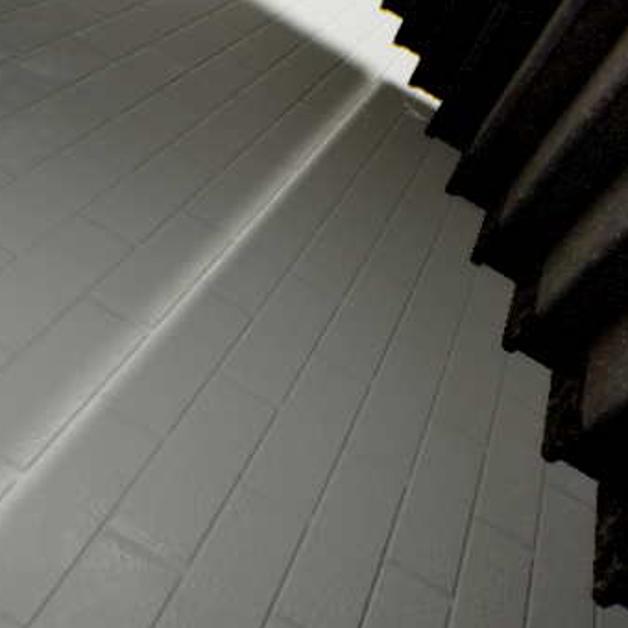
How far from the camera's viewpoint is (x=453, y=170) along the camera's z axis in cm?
226

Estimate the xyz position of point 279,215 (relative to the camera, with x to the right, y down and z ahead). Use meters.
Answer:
(-0.10, -0.29, 1.74)

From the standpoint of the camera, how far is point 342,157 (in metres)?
2.04

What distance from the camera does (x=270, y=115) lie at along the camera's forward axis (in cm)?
205

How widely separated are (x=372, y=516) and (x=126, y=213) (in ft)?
3.14

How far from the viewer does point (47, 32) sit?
1.89m

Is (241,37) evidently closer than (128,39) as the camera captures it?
No

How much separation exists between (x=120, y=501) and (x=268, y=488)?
0.93ft

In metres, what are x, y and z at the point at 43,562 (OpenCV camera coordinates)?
(-0.44, 0.41, 0.99)

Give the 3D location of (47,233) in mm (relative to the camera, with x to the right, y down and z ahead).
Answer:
(-618, -187, 1410)

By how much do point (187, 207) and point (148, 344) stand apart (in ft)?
1.54

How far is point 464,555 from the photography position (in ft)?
4.13

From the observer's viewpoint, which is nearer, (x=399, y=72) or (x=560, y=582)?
(x=560, y=582)

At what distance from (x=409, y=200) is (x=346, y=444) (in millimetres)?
1008

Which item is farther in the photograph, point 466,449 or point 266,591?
point 466,449

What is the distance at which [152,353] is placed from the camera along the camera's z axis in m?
1.31

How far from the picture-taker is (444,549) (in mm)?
1250

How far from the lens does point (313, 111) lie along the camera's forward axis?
2.16 m

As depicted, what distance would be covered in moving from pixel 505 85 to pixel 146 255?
1474mm

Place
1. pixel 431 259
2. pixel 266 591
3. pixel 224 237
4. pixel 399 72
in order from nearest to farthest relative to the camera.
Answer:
pixel 266 591 → pixel 224 237 → pixel 431 259 → pixel 399 72

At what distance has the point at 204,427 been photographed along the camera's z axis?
1.24 metres

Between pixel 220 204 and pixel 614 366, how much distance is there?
1117mm

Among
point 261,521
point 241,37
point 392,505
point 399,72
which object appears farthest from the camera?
point 399,72
